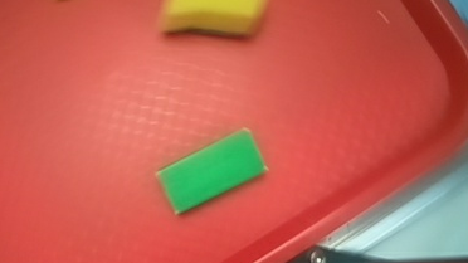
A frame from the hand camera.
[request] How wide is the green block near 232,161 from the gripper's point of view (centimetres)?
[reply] approximately 2.9 cm
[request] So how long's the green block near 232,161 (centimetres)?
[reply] approximately 6.2 cm
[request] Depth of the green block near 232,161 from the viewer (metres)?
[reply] approximately 0.252 m
